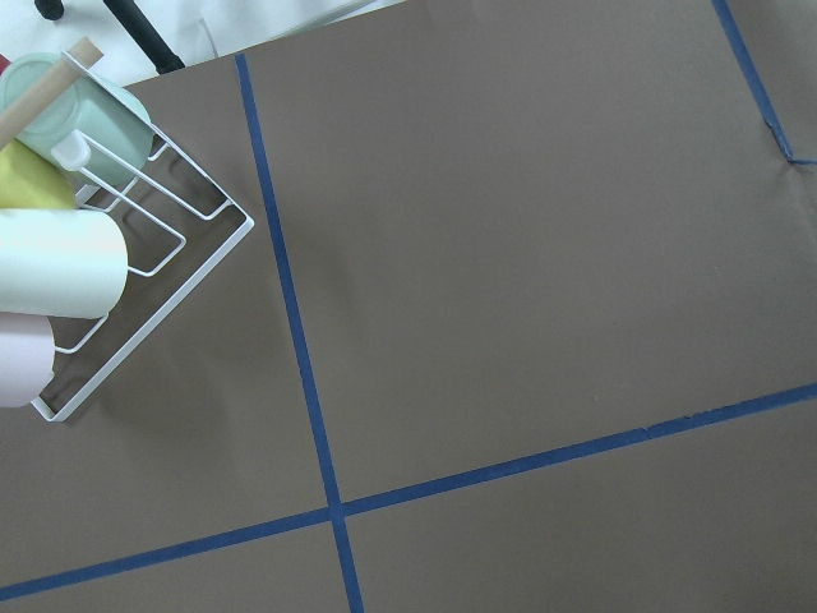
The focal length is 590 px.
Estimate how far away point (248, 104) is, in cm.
51.3
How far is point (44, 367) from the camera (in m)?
0.392
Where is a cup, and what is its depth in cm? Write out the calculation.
Pixel: (64, 258)
Edges: (63, 211), (63, 316)
Apparent size = 316 − 211 = 105 px
Real size ≈ 6.7 cm
Distance from the camera = focal length × real size / apparent size = 590 × 6.7 / 105 = 37.6 cm
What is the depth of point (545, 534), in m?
0.424
